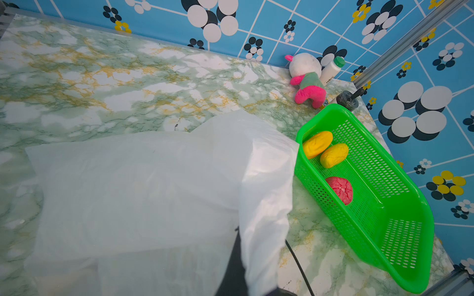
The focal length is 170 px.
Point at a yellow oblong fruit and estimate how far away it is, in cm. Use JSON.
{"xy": [320, 141], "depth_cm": 45.1}
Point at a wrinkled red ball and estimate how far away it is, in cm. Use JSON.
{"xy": [339, 184], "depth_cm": 39.2}
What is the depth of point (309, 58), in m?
0.568
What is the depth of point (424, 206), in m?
0.431
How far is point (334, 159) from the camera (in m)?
0.445
